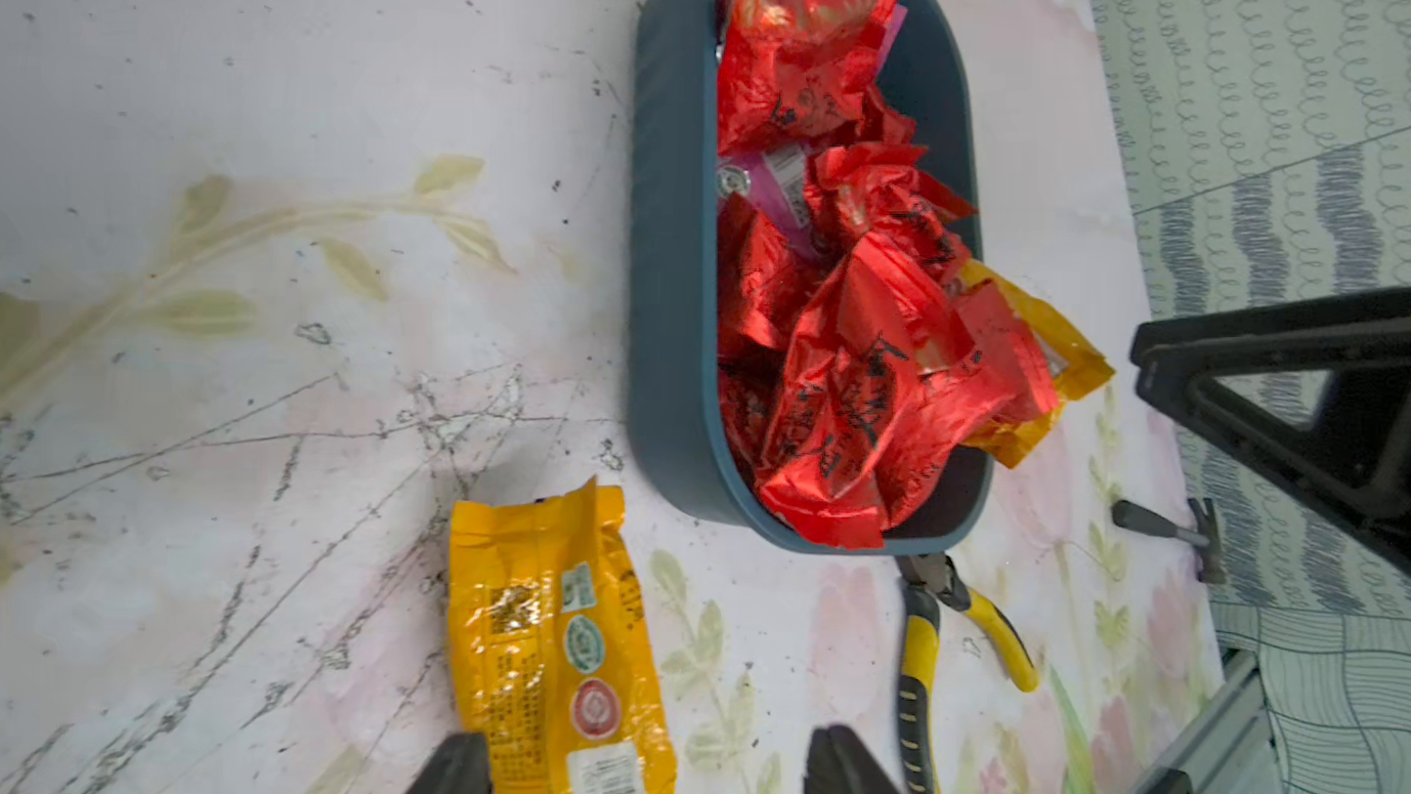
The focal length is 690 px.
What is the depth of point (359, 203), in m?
0.22
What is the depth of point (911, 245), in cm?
25.2
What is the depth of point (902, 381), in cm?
21.6
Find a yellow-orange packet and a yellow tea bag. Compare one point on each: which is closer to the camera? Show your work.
Yellow-orange packet: at (1061, 354), depth: about 26.3 cm
Yellow tea bag: at (561, 672), depth: about 20.0 cm
Comparison: 20.0 < 26.3
Closer: yellow tea bag
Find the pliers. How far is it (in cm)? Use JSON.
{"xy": [925, 694], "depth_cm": 32.9}
